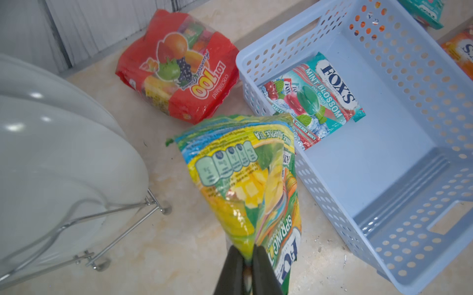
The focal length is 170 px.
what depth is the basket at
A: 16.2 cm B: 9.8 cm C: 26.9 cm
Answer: C
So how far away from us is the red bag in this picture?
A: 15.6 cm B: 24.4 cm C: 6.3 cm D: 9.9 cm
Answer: B
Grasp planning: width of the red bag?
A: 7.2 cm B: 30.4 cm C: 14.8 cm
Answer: C
